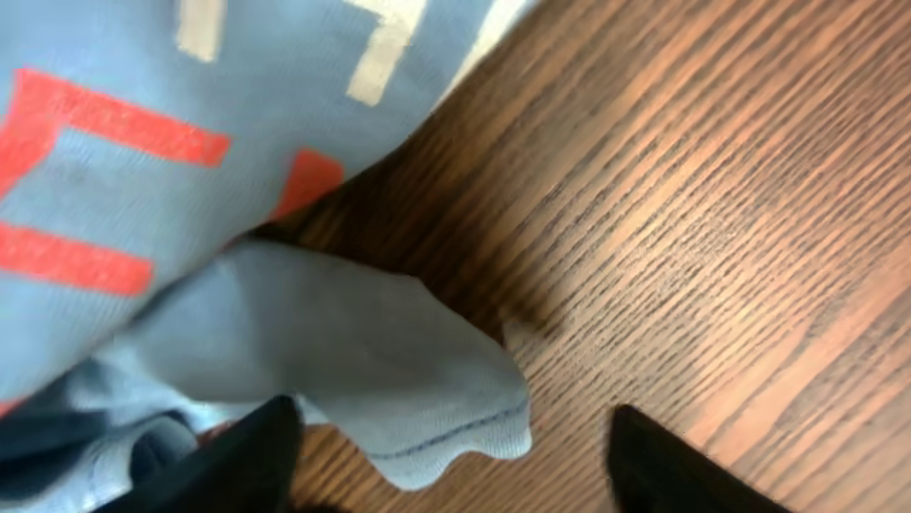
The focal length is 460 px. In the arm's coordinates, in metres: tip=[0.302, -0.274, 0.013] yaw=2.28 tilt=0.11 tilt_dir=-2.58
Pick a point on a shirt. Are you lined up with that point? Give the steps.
Shirt: at (426, 392)
Where the gripper would land: (452, 415)
Gap right in the image ≈ -0.006 m
Gap up in the image ≈ 0.005 m
Image right, in the arm's axes = (cos(yaw), sin(yaw)) = (cos(2.28), sin(2.28)) = (-0.651, 0.759)
Image up, in the arm's axes = (-sin(yaw), cos(yaw)) = (-0.759, -0.651)
Move = gap right * image right + gap up * image up = -0.006 * (-0.651, 0.759) + 0.005 * (-0.759, -0.651) = (0.000, -0.008) m
New position = tip + move = (0.302, -0.274) + (0.000, -0.008) = (0.302, -0.282) m
Length of the move = sqrt(0.000^2 + (-0.008)^2) = 0.008 m
Lined up (within 0.02 m)? 0.008 < 0.02, so yes
